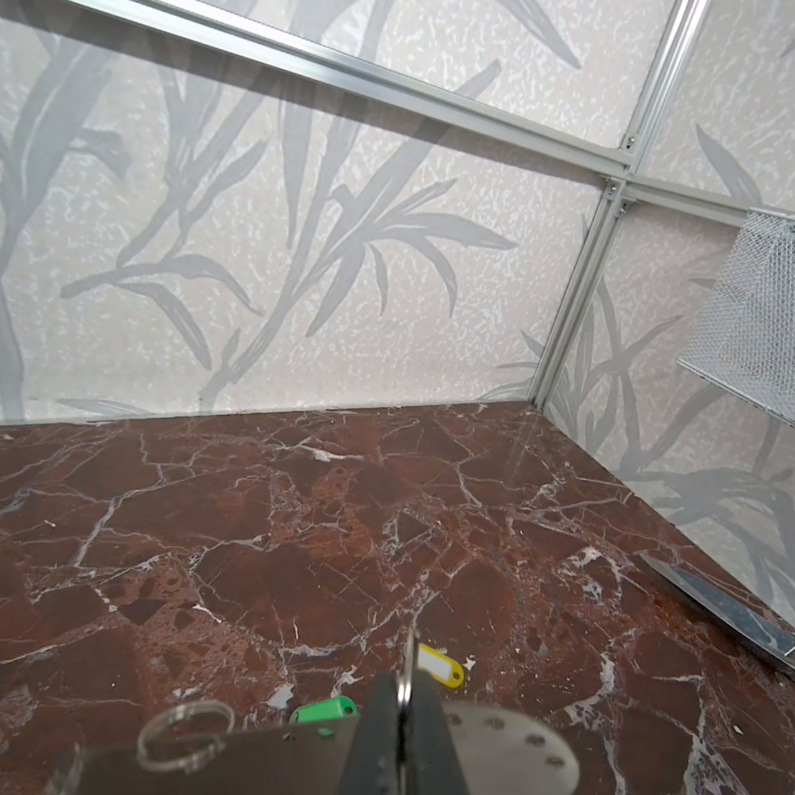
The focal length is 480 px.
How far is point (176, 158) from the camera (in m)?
0.51
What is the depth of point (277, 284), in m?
0.62
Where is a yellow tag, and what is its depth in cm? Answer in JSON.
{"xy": [451, 679], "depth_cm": 39.4}
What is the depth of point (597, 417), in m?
0.85
